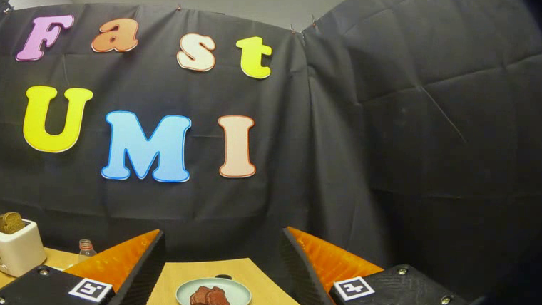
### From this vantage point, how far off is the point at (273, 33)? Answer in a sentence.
The estimated depth of the point at (273, 33) from the camera is 48.5in.

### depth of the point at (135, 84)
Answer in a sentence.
From the look of it, the point at (135, 84) is 32.4in from the camera.

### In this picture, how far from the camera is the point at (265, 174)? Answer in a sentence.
From the viewpoint of this photo, the point at (265, 174) is 40.5in away.

